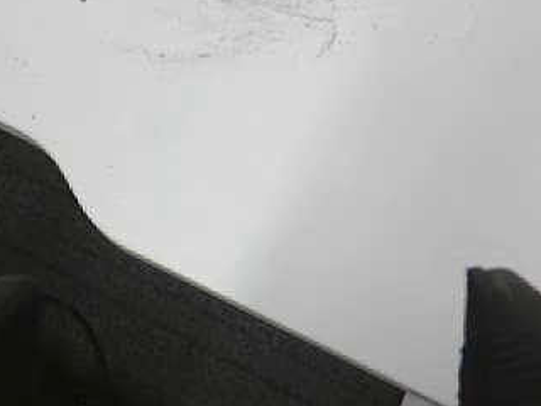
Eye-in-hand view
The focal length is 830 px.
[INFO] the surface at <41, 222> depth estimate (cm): 118.2
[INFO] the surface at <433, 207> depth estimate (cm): 34.3
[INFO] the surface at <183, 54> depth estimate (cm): 35.6
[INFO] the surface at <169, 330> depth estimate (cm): 116.3
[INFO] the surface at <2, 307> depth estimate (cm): 10.5
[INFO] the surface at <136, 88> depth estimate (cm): 35.1
